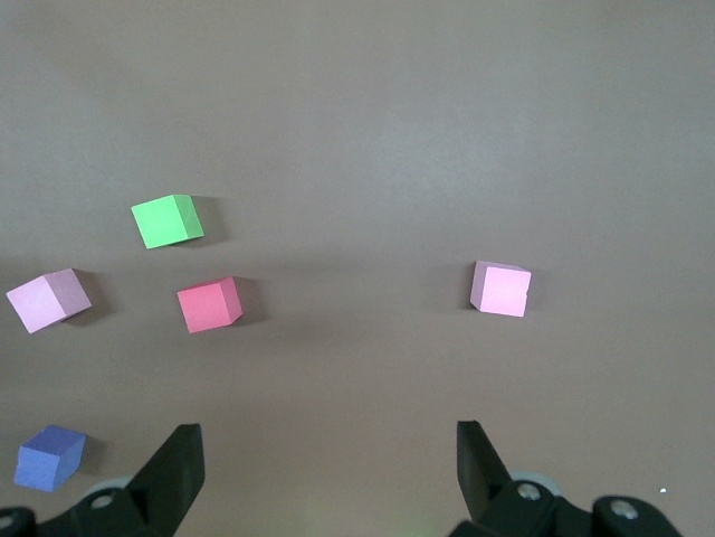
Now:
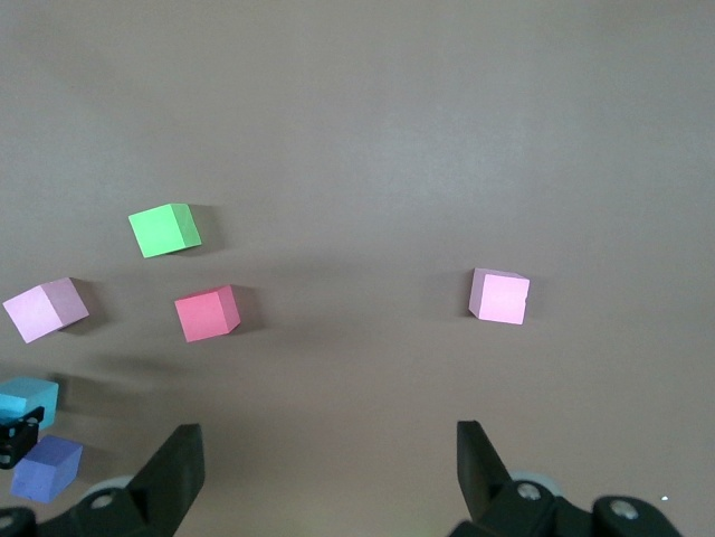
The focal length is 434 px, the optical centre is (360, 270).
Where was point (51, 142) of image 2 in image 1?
[54, 133]
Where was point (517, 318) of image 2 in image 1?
[518, 310]
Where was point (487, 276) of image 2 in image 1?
[489, 269]
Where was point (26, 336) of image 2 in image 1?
[29, 326]
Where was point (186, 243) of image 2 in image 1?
[188, 234]
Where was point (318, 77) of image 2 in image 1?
[321, 69]
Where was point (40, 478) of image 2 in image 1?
[44, 467]
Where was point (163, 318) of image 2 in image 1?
[165, 309]
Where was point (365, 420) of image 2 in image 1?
[366, 411]
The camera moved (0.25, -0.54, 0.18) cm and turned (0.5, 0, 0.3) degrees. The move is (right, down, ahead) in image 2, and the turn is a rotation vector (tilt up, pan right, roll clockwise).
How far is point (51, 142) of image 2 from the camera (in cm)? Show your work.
In image 1: (54, 133)
Lens distortion: small
Corrected for the turn = (54, 133) rotated by (-0.5, 0, -0.3) degrees = (54, 139)
Disparity in x = 54 − 51 = 3 px, too small to triangulate
Depth by eye ≈ 60.3 cm
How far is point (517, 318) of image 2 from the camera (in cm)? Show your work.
In image 1: (518, 310)
Lens distortion: small
Corrected for the turn = (518, 310) rotated by (-0.5, 0, -0.3) degrees = (518, 313)
Disparity in y = 313 − 318 = -5 px, too small to triangulate
Depth by eye ≈ 57.0 cm
